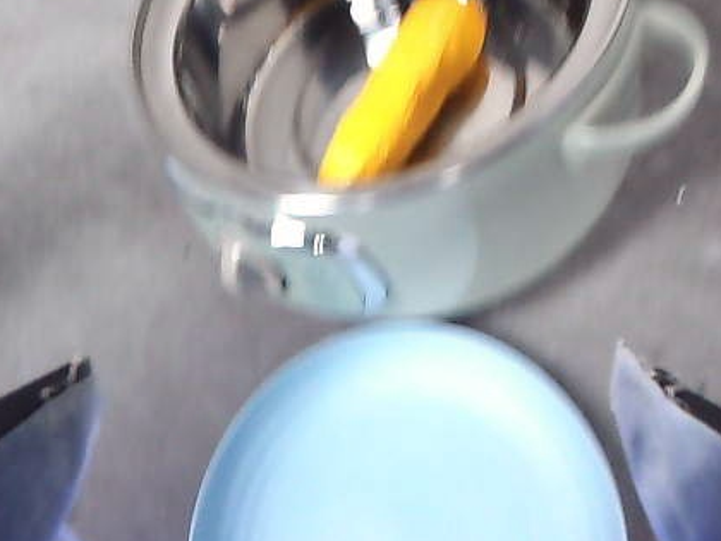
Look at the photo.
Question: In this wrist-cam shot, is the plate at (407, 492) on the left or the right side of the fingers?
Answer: right

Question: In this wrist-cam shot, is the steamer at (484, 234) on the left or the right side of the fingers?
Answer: right

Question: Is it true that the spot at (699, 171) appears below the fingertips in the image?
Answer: no

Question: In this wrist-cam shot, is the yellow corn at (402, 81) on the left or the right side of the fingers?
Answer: right

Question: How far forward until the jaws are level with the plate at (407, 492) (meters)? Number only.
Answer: 0.186

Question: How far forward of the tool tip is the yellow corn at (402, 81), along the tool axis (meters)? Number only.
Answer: 0.272

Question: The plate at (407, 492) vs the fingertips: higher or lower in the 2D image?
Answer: lower

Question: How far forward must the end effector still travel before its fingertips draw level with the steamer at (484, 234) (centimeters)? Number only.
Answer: 19.4

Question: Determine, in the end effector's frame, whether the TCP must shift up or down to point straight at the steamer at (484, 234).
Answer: down

